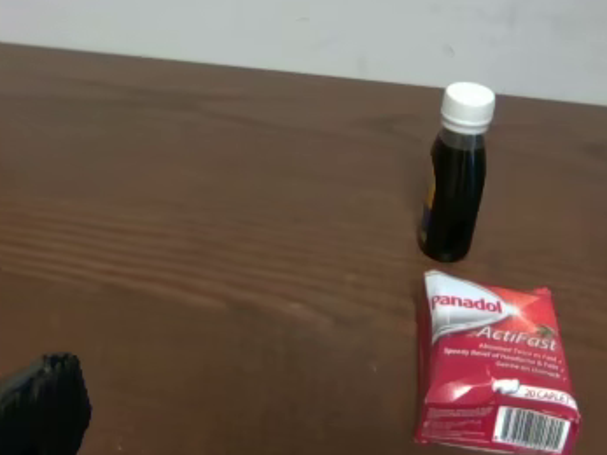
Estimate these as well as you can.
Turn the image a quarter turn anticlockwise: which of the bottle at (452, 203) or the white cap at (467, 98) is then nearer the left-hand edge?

The white cap.

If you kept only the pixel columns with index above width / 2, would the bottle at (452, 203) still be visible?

Yes.

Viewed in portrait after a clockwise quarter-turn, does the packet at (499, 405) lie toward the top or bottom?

Bottom.

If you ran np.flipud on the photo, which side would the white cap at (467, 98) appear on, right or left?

Right.

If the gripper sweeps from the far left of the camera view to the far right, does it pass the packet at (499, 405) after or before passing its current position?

After.

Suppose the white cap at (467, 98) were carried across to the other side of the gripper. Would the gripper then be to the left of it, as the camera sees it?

No.

